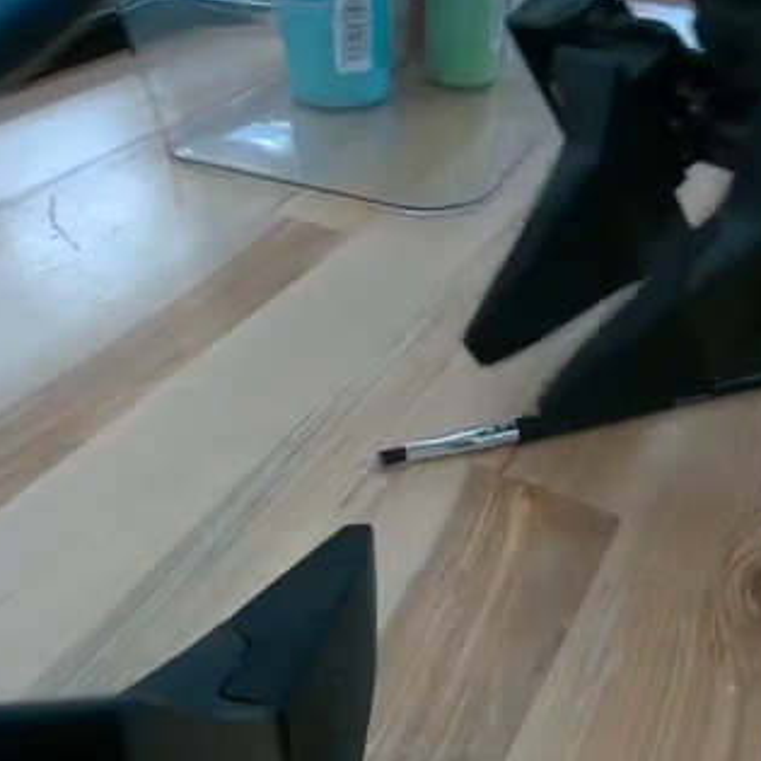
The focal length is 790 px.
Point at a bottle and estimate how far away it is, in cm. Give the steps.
Pixel: (334, 30)
Endpoints: (286, 49), (390, 49)
Size in the image = 390 - 286 = 104 px
Actual size ≈ 4.7 cm
Depth = focal length * actual size / size in the image = 790 * 4.7 / 104 = 35.7 cm
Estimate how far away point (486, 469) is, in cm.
19.9
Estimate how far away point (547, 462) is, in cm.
20.2
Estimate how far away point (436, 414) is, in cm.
21.5
